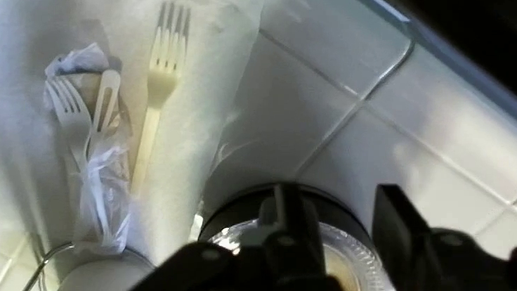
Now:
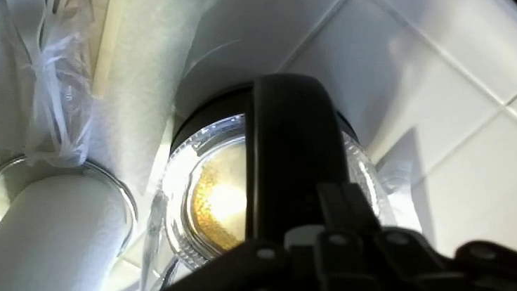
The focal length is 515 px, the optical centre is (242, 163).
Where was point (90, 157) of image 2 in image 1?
[128, 246]
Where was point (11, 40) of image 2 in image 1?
[63, 152]
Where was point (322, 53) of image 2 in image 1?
[333, 159]
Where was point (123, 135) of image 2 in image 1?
[157, 228]
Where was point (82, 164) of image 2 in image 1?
[121, 252]
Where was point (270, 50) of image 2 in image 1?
[285, 158]
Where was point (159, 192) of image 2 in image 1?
hidden
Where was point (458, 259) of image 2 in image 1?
on the gripper
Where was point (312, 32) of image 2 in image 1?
[324, 142]
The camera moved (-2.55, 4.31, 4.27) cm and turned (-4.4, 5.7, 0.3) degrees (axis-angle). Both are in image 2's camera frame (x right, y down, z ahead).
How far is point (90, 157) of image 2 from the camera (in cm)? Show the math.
In image 1: (128, 246)
Lens distortion: small
Without the rotation = (128, 246) rotated by (4.4, -5.7, -0.3) degrees = (75, 208)
Disparity in y = 208 - 157 = 51 px
Pixels from centre = 208 - 163 = 45 px
Depth = (focal length * move down - pixels from centre * move ahead) / disparity = (515 * 4.31 - 45 * 4.27) / 51 = (2219.65 - 192.15) / 51 = 2027.5 / 51 = 39.8 cm
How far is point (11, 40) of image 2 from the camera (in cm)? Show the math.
In image 1: (63, 152)
Lens distortion: small
Without the rotation = (63, 152) rotated by (4.4, -5.7, -0.3) degrees = (2, 112)
Disparity in y = 112 - 40 = 72 px
Pixels from centre = 112 - 163 = -51 px
Depth = (focal length * move down - pixels from centre * move ahead) / disparity = (515 * 4.31 - (-51) * 4.27) / 72 = (2219.65 - (-217.77)) / 72 = 2437.42 / 72 = 33.9 cm
